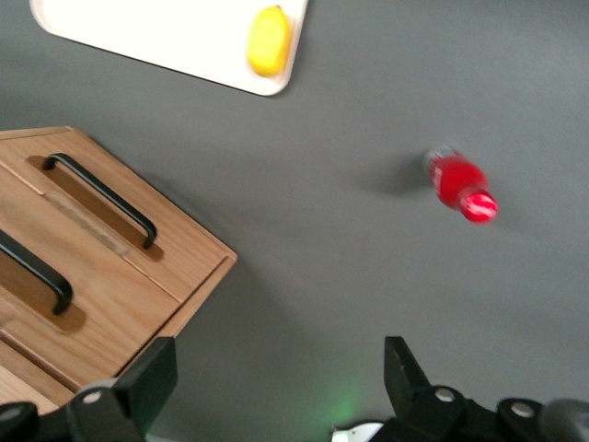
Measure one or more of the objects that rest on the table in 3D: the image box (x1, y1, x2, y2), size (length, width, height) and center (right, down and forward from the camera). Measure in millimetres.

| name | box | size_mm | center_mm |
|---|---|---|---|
| red bottle | [424, 146, 499, 224] | [43, 39, 188] | [179, -51, 398] |

